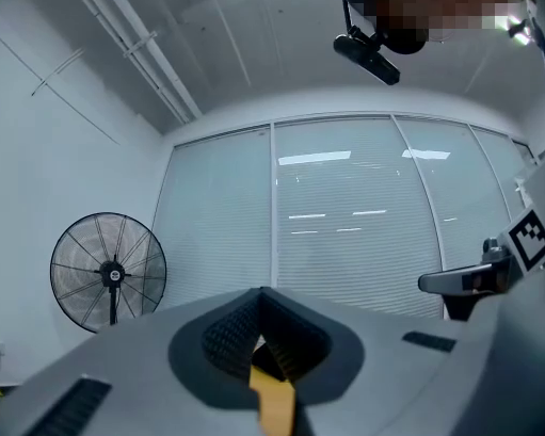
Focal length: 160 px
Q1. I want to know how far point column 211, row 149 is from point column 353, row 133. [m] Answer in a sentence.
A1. The vector from point column 211, row 149 to point column 353, row 133 has a length of 1.201 m.

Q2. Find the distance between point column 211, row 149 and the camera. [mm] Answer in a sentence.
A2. Relative to the camera, point column 211, row 149 sits at a depth of 1305 mm.

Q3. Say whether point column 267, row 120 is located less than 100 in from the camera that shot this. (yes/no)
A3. yes

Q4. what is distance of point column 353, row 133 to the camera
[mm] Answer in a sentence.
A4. The distance from the camera to point column 353, row 133 is 1118 mm.

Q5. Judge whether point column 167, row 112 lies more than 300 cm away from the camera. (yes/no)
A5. no

